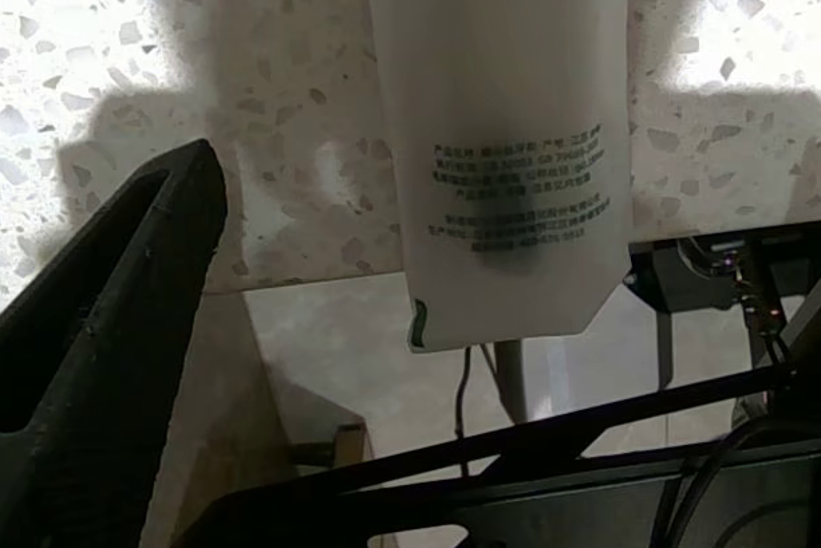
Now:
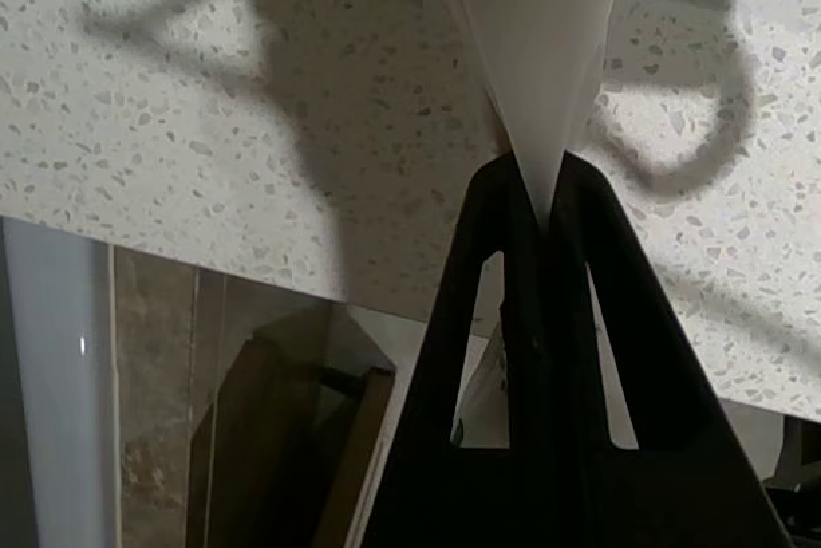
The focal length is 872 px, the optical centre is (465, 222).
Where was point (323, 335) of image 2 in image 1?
[274, 414]
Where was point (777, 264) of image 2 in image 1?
out of view
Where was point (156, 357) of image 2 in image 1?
out of view
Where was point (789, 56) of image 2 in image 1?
out of view
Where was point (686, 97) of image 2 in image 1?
out of view
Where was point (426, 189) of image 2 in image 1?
out of view
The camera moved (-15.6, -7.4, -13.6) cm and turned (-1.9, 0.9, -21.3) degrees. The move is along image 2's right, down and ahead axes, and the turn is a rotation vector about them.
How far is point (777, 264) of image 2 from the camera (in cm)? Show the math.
Same point in image 1: out of view, so can't triangulate
Depth ≈ 25.7 cm
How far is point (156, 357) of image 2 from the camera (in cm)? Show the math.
Same point in image 1: out of view, so can't triangulate
Depth ≈ 67.7 cm
